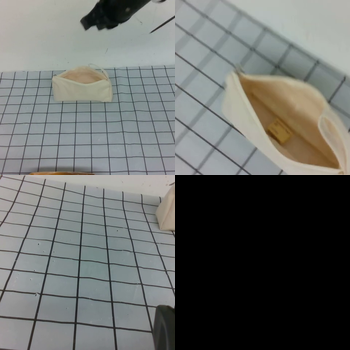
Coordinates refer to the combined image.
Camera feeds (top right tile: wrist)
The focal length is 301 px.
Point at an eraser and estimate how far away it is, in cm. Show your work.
Pixel: (279, 131)
Edges: (270, 123), (287, 139)
Apparent size = √((287 − 270)² + (139 − 123)²) = 23 px
Actual size ≈ 3.5 cm
Depth = focal length × actual size / apparent size = 301 × 3.5 / 23 = 45.8 cm
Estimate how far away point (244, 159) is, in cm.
46.9
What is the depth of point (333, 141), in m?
0.376
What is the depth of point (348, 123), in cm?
50.6
